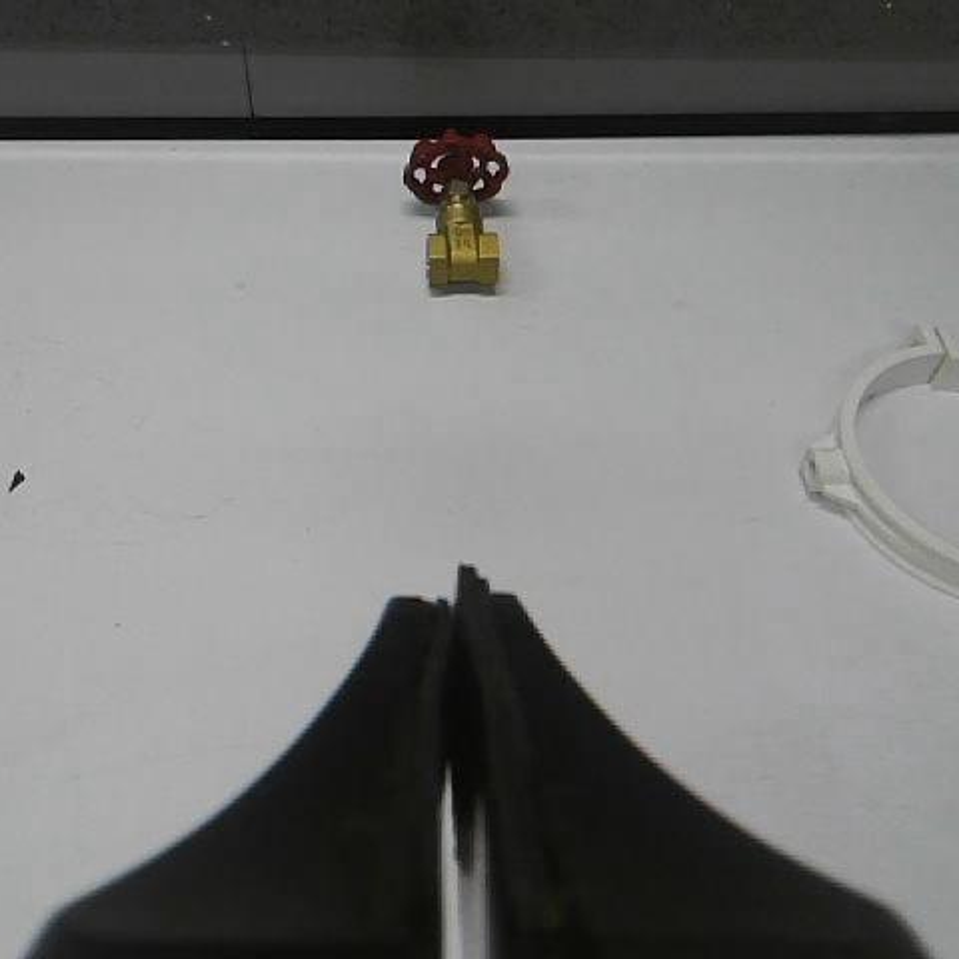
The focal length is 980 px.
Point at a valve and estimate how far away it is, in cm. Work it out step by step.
Position in the image: (454, 170)
Edges: (456, 132), (456, 282)
Apparent size = 282 - 132 = 150 px
Real size ≈ 7.3 cm
Distance from the camera = focal length × real size / apparent size = 980 × 7.3 / 150 = 47.7 cm
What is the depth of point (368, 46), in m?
0.515
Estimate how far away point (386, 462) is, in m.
0.405
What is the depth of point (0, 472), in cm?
39.6
